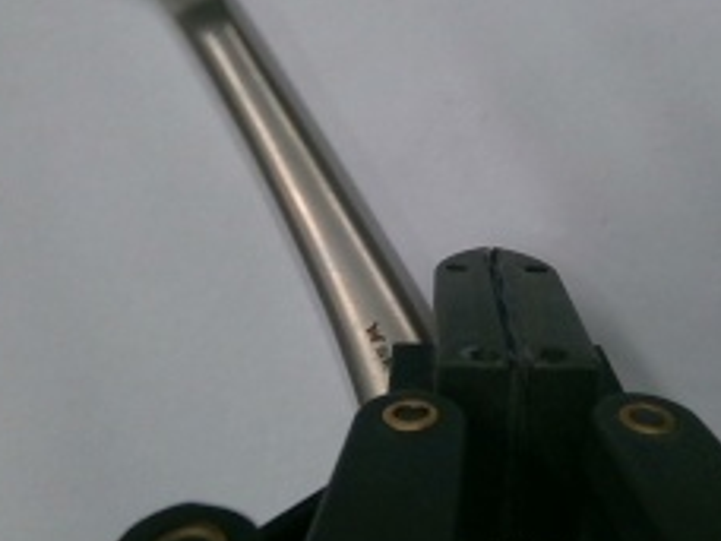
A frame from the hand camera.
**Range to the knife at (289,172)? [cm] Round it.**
13 centimetres

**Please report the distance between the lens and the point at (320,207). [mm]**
125 millimetres

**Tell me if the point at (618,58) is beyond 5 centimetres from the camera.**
yes

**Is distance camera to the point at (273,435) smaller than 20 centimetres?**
yes

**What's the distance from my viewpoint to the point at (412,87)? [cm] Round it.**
13 centimetres

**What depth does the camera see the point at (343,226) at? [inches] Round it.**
5 inches

